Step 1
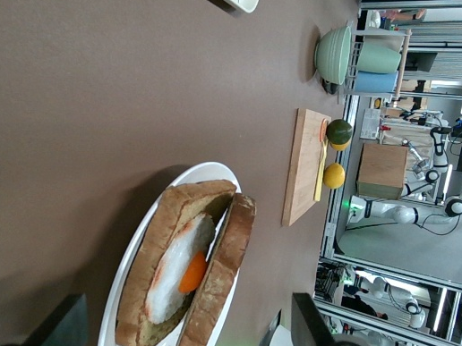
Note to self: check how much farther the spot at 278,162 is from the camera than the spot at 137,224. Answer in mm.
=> The difference in camera distance, the spot at 278,162 minus the spot at 137,224, is 350mm.
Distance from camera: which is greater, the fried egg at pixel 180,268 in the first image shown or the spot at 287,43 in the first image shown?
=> Seen from the camera, of the fried egg at pixel 180,268 in the first image shown and the spot at 287,43 in the first image shown the further one is the spot at 287,43 in the first image shown.
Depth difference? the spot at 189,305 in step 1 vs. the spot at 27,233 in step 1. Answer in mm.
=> The spot at 189,305 in step 1 sits deeper in the scene than the spot at 27,233 in step 1, by 108mm.
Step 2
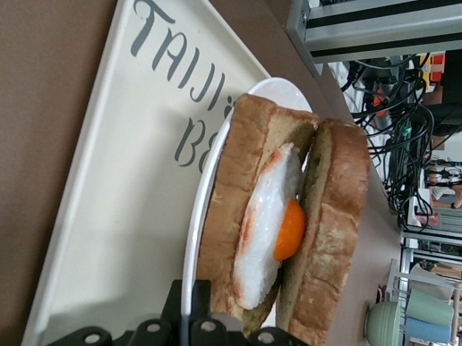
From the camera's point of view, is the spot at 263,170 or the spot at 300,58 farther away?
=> Between the spot at 300,58 and the spot at 263,170, the one lying at greater depth is the spot at 300,58.
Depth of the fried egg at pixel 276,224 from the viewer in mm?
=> In this image, the depth of the fried egg at pixel 276,224 is roughly 171mm.
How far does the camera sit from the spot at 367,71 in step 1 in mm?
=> Relative to the camera, the spot at 367,71 in step 1 sits at a depth of 1021mm.
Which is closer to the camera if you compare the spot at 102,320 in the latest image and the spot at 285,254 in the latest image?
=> Checking the spot at 102,320 in the latest image against the spot at 285,254 in the latest image, the one with less depth is the spot at 102,320 in the latest image.
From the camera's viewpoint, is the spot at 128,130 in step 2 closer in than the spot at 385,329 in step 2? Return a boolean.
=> True
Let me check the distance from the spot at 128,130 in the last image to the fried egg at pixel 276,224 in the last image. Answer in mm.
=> The vector from the spot at 128,130 in the last image to the fried egg at pixel 276,224 in the last image has a length of 83mm.
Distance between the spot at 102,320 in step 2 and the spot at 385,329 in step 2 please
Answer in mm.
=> The spot at 102,320 in step 2 and the spot at 385,329 in step 2 are 728mm apart.
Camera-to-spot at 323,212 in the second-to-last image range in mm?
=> The spot at 323,212 in the second-to-last image lies at roughly 1303mm from the camera.
